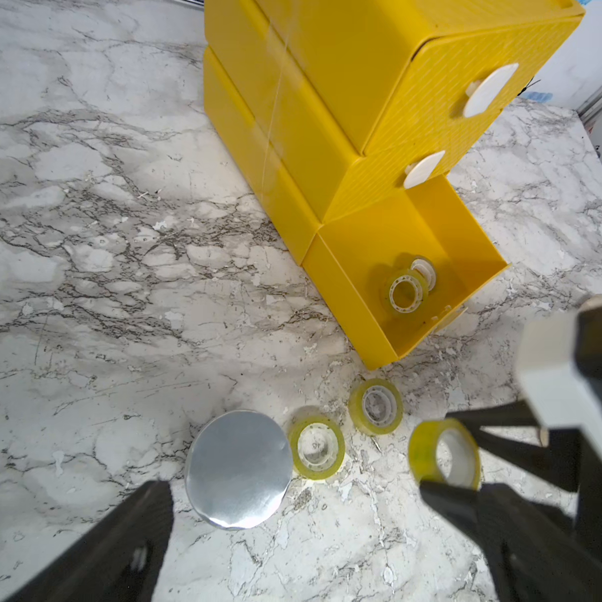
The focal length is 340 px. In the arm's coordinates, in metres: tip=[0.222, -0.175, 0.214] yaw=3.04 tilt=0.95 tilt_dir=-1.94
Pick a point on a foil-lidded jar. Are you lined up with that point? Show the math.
Foil-lidded jar: pixel (238, 468)
Spot straight below the gripper: (254, 485)
Offset right in the image ~ -0.011 m
Offset up in the image ~ 0.009 m
Image right, in the arm's axes = (cos(yaw), sin(yaw)) = (cos(3.04), sin(3.04)) = (-0.995, 0.101)
Image up, in the arm's axes = (-sin(yaw), cos(yaw)) = (-0.101, -0.995)
Move = offset right * image right + offset up * image up = -0.011 * (-0.995, 0.101) + 0.009 * (-0.101, -0.995) = (0.010, -0.010) m
Goal = tip + move = (0.222, -0.175) + (0.010, -0.010) = (0.232, -0.185) m
Distance to move = sqrt(0.010**2 + (-0.010)**2) = 0.014 m
Lined up (within 0.02 m)? 0.014 < 0.02, so yes
